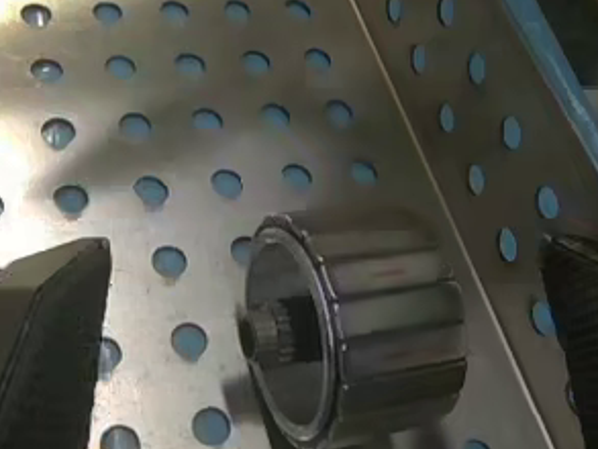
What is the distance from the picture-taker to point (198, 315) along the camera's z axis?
0.14 metres

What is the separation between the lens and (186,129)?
0.504ft

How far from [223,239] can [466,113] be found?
0.06 metres

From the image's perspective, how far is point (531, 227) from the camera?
0.488ft

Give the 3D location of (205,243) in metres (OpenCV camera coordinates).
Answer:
(-0.017, 0.004, 0.143)

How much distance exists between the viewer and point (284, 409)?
12.5cm

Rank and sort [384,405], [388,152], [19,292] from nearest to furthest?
1. [19,292]
2. [384,405]
3. [388,152]

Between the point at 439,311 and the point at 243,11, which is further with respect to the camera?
the point at 243,11

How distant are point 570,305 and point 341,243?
0.106ft

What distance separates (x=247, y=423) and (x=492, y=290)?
56 mm

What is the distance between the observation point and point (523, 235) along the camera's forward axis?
0.495ft

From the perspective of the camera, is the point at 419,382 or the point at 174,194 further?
the point at 174,194

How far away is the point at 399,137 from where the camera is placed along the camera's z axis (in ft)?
0.56

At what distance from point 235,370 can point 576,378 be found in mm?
56

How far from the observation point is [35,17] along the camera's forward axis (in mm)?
159

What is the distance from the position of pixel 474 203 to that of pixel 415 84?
0.03 meters

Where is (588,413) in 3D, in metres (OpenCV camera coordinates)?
(0.032, 0.021, 0.093)

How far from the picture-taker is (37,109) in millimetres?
148

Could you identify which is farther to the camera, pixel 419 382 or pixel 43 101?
pixel 43 101

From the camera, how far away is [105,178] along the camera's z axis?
0.14 m

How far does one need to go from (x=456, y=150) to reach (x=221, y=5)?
0.06 meters

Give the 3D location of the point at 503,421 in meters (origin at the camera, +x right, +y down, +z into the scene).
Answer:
(0.036, 0.035, 0.145)

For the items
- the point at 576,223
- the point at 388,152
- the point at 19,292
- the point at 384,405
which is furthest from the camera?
the point at 388,152
